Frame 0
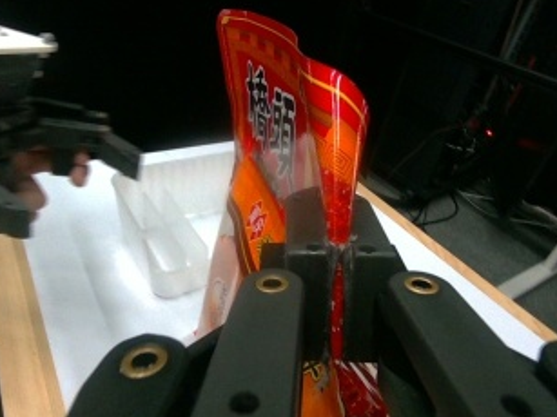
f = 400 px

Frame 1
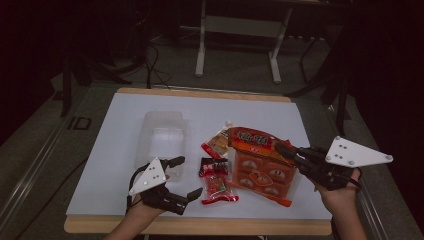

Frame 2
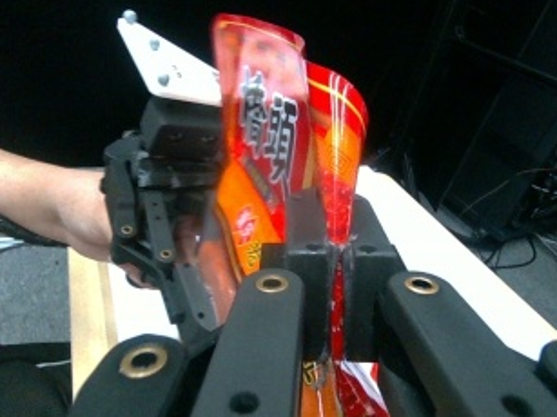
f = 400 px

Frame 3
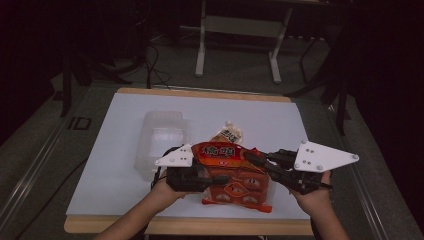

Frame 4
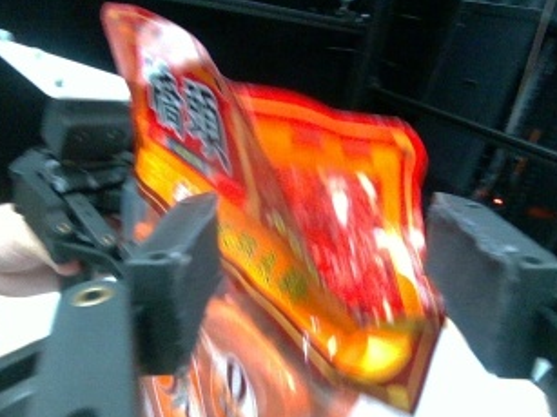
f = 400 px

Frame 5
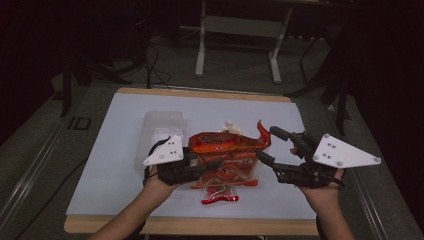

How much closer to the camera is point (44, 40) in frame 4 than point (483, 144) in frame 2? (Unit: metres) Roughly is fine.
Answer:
0.6m
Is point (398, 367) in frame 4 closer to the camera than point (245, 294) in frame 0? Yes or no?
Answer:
no
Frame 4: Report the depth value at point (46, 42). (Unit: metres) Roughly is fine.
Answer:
around 1.0m
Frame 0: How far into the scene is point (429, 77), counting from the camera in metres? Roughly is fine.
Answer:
around 1.5m
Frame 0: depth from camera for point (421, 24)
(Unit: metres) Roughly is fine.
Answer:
around 1.4m
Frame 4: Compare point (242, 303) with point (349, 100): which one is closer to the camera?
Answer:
point (242, 303)
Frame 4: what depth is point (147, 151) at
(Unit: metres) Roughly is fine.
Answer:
around 0.2m
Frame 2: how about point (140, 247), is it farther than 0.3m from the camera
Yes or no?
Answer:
no
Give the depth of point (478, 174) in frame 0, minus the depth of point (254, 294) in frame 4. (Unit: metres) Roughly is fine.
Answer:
1.9m
